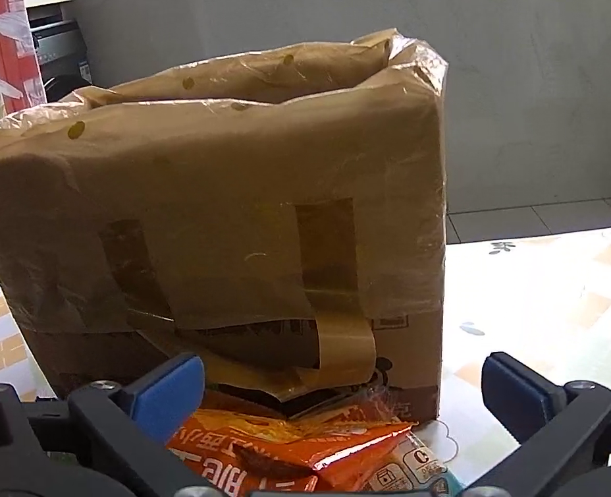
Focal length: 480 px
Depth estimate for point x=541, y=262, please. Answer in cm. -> About 46.0 cm
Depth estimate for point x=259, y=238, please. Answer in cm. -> About 24.7 cm
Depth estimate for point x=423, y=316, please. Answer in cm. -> About 26.5 cm
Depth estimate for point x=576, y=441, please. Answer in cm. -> About 6.5 cm
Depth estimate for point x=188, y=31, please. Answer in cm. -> About 135.0 cm
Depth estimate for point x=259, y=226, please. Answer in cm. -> About 24.3 cm
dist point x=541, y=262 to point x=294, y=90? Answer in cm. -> About 29.6 cm
